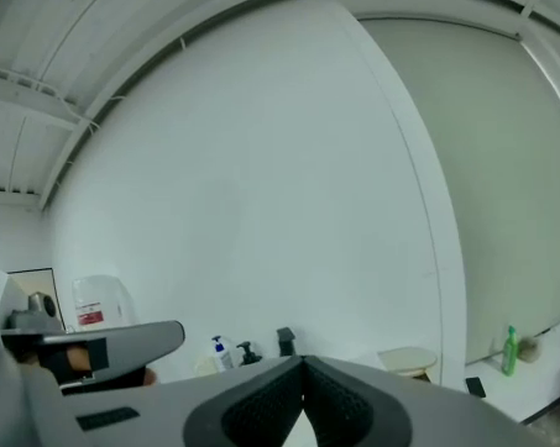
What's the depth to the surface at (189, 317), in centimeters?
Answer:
The depth is 68.0 cm.
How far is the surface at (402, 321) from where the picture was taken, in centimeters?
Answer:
The surface at (402, 321) sits about 43.2 cm away.
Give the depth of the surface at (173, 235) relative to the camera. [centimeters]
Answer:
It's roughly 75.3 cm from the lens.
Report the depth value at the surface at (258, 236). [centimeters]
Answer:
The camera is 61.6 cm from the surface at (258, 236).
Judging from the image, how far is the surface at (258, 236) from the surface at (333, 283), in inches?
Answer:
Around 11.1 in.
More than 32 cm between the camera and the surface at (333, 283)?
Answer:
Yes.
